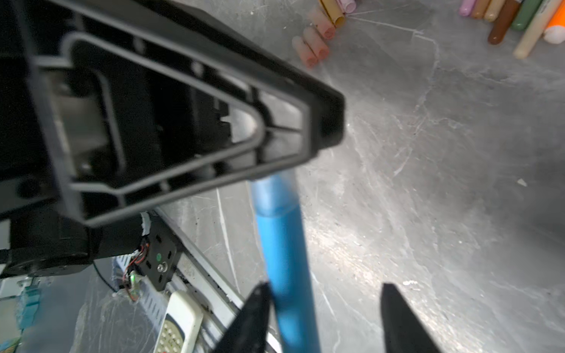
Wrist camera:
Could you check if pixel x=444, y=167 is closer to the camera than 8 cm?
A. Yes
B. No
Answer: B
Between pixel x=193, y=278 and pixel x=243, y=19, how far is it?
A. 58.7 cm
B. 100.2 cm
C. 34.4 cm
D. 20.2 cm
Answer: C
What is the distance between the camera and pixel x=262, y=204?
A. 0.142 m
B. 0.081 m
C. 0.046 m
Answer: B
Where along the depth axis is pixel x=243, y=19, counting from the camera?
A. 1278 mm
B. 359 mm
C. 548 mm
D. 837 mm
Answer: B
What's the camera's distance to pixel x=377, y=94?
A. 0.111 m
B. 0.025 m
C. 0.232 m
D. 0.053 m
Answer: C
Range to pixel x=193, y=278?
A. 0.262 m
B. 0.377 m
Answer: B
